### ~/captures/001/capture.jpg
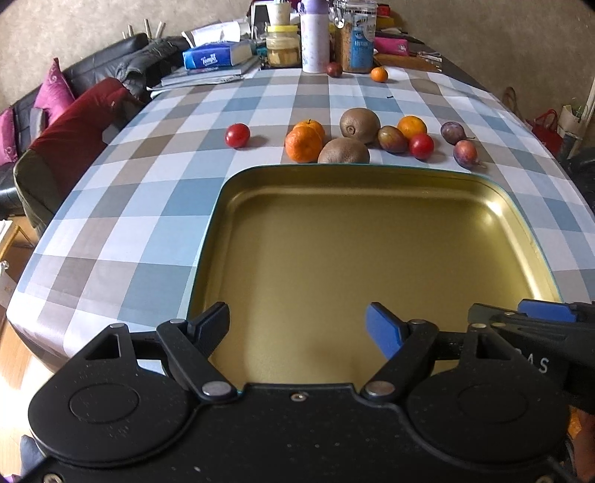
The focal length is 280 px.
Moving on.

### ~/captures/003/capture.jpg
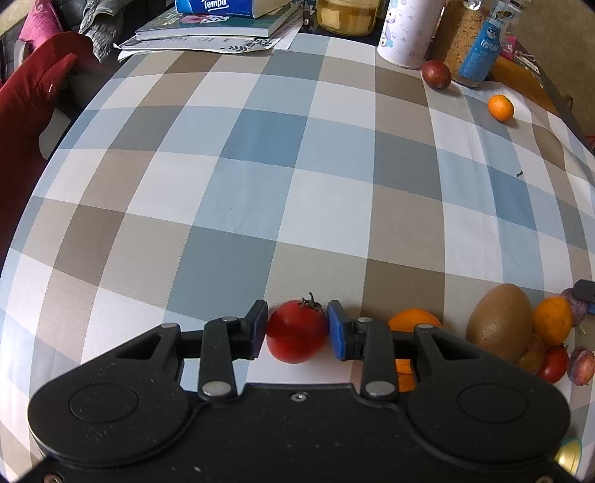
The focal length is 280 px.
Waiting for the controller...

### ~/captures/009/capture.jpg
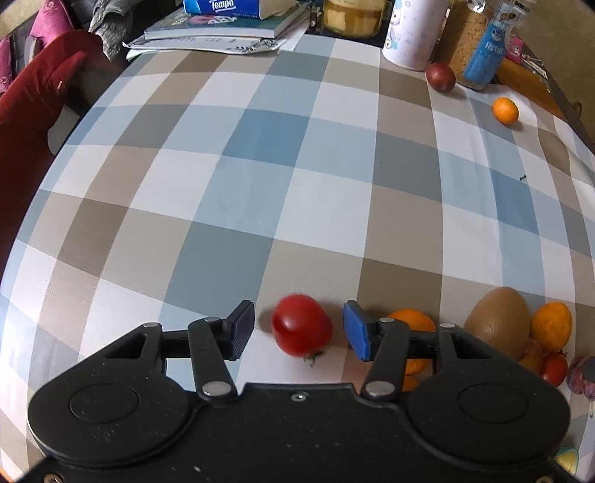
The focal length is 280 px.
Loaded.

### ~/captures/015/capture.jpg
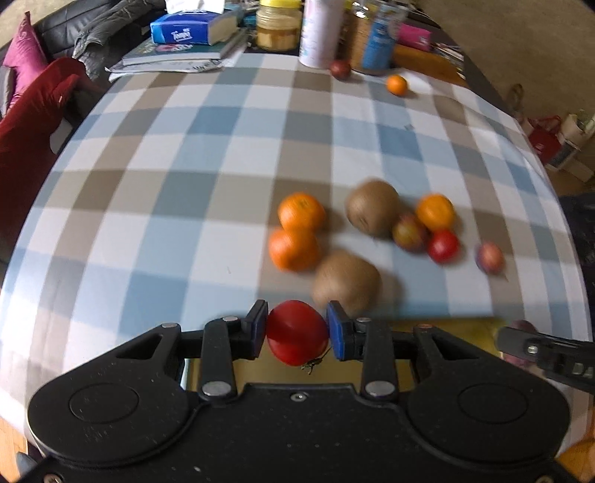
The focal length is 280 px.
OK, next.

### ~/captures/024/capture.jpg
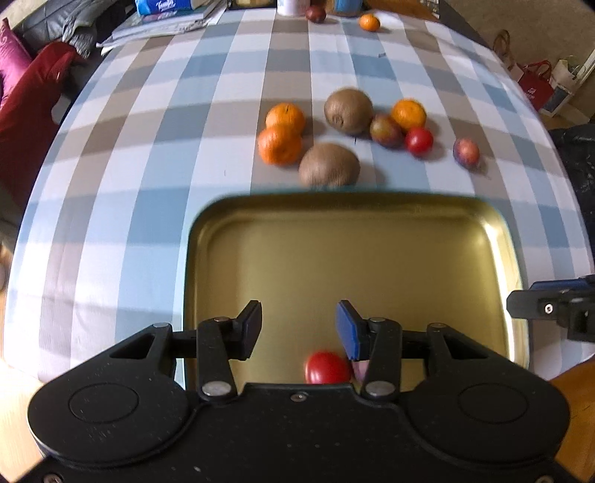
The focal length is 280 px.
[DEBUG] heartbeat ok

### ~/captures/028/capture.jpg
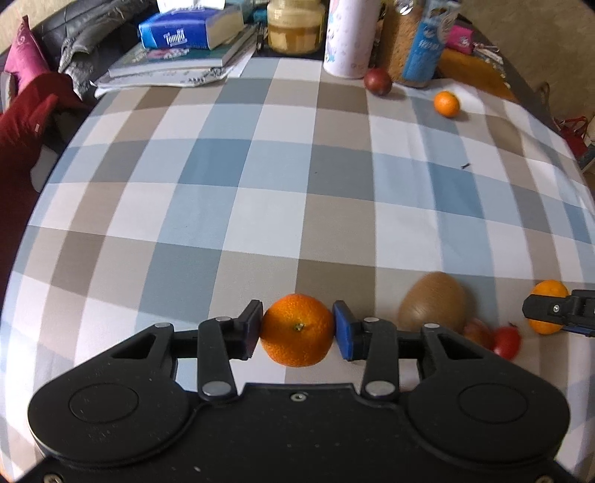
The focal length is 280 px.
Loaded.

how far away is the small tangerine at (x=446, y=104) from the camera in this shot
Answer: 302 mm
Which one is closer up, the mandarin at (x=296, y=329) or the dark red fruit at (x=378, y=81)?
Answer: the mandarin
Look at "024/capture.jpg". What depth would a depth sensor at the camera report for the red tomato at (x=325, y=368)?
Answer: 194 mm
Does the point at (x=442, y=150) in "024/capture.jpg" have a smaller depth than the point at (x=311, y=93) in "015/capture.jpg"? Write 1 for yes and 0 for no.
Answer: 1
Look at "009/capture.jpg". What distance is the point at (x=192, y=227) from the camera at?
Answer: 199 mm
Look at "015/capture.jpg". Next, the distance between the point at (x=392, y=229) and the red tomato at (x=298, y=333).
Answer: 168 mm
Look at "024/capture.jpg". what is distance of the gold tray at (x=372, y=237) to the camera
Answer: 256 mm
